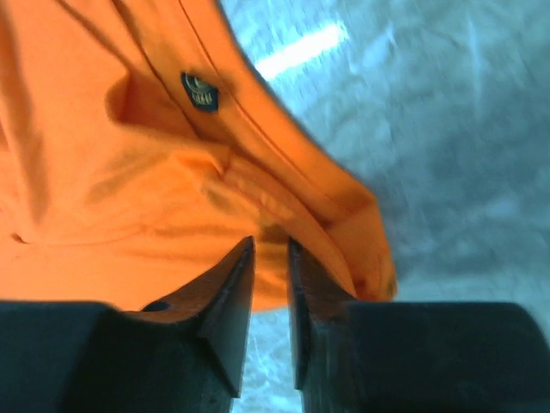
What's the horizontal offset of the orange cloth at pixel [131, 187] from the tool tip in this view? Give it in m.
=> It's 0.068 m left.
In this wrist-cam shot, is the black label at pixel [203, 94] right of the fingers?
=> No
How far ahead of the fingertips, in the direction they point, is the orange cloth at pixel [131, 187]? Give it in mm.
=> 29 mm in the pointing direction.
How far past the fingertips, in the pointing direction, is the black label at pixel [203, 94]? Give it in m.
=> Estimated 0.031 m.
